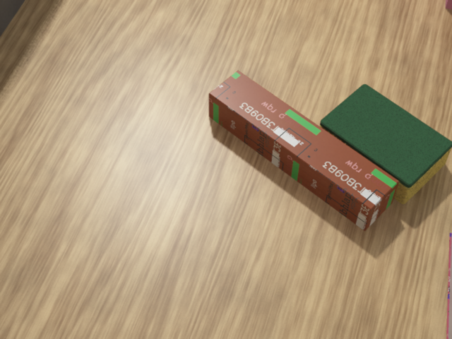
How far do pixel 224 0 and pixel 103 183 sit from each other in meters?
0.28

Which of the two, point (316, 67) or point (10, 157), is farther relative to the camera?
point (316, 67)

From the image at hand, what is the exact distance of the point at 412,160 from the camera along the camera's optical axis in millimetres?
756

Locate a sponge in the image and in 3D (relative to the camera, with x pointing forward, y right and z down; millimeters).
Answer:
[389,139], at (770, 155, -28)

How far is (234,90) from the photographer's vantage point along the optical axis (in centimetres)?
80.1

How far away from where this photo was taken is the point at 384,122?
0.78 meters

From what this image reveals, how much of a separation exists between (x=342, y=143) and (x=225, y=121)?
0.12m

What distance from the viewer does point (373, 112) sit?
789 mm

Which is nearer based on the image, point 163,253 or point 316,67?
point 163,253

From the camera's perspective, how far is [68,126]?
819 millimetres

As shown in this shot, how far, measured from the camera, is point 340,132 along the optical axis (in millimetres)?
775

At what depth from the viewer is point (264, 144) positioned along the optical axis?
0.78 meters

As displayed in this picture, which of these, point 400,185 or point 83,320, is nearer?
point 83,320

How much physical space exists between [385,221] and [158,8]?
36.2cm

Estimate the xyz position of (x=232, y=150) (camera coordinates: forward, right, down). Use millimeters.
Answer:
(804, 7, -19)

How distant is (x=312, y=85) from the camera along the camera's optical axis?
85.5 cm

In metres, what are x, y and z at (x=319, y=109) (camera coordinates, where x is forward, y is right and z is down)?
(0.836, 0.096, -0.062)

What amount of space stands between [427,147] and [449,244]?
9.3 cm
